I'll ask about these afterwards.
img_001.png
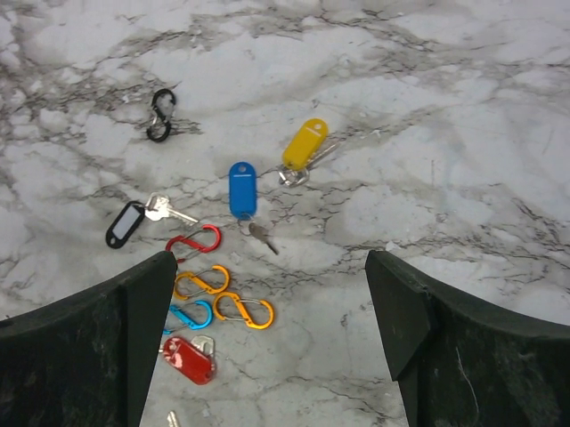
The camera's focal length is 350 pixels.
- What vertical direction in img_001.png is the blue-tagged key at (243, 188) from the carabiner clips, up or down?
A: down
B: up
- B
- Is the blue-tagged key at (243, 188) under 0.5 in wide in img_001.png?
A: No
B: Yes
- A
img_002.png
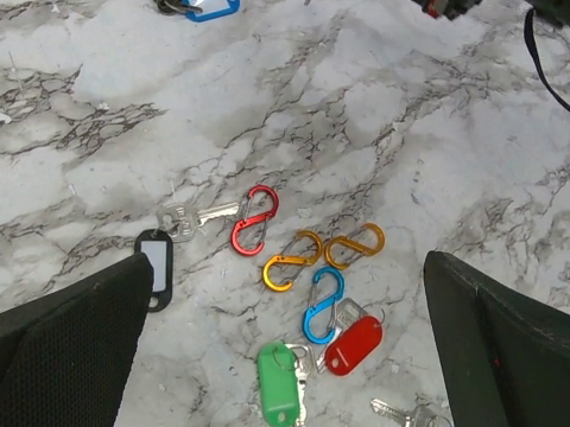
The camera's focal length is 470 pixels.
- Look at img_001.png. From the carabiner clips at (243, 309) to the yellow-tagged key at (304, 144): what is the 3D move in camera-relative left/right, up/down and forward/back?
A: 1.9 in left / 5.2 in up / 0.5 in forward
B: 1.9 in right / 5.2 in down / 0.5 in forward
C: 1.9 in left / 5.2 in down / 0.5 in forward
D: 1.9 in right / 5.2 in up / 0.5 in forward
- D
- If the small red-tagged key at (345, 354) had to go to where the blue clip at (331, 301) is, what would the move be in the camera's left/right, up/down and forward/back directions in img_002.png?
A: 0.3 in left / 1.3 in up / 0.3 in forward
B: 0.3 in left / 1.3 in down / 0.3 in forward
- A
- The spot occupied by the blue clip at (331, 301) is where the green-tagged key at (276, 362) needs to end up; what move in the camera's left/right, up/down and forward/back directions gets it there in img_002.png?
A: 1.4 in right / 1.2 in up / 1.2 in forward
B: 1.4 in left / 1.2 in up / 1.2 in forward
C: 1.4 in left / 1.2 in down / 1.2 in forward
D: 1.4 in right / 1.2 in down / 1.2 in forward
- A
